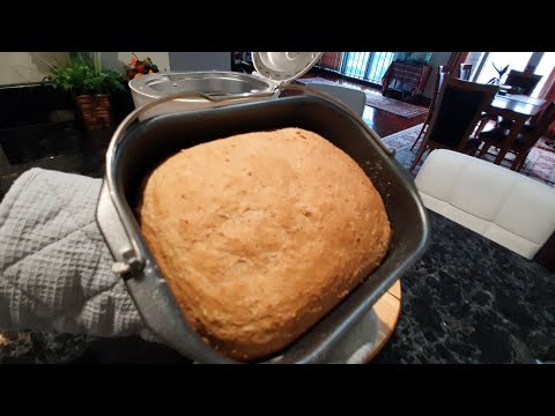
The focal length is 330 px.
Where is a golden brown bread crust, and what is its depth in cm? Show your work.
Pixel: (261, 235)
Edge pixels: (155, 255), (384, 212)
Size in pixels = √((384 − 155)² + (255 − 212)²) = 233 px
Physical size ≈ 13.5 cm
Distance from the camera = focal length × physical size / size in pixels = 330 × 13.5 / 233 = 19.1 cm
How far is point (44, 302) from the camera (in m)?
0.192
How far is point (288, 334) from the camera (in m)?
0.178
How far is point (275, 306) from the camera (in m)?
0.175
